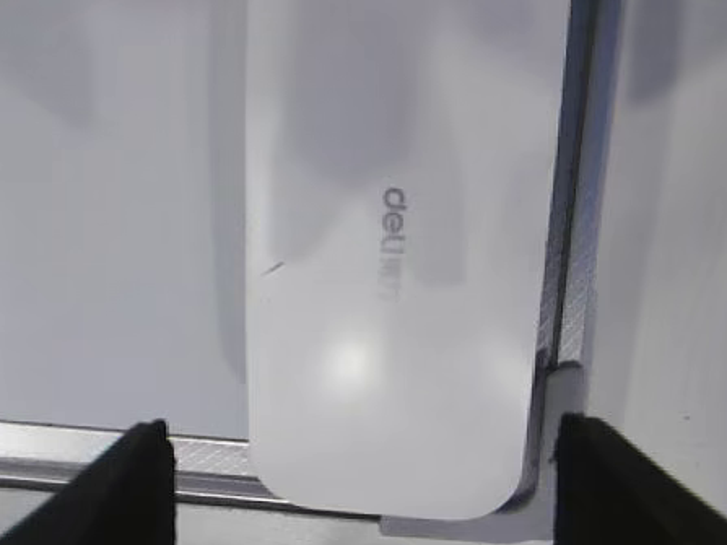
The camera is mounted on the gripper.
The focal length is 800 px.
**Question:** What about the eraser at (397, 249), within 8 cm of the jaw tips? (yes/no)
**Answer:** Yes.

